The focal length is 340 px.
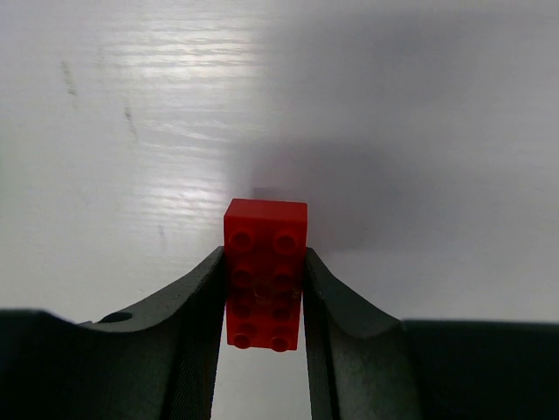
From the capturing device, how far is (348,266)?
6.70 inches

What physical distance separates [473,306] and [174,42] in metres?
0.189

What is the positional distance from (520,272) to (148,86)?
0.195 m

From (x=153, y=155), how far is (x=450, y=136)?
129 millimetres

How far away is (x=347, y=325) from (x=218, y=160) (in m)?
0.103

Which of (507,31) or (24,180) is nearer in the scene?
(507,31)

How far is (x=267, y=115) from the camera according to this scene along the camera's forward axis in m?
0.144

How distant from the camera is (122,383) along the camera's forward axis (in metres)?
0.054

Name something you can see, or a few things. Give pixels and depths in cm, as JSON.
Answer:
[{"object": "white table", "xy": [131, 131], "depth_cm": 14.9}, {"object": "small red studded plastic brick", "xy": [265, 271], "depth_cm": 13.4}]

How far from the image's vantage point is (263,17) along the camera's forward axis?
0.427 feet

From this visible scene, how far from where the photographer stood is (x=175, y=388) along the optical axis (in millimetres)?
72

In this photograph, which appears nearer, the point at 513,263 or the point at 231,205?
the point at 231,205

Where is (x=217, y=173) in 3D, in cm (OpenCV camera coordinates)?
(-2.8, -1.7, 15.5)

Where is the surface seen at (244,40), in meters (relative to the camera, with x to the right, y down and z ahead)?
(-0.013, -0.067, 0.133)

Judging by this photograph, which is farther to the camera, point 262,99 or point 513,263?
point 513,263

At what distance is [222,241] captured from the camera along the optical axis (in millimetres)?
167

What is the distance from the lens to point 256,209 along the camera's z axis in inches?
5.26

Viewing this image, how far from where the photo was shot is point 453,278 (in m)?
0.171
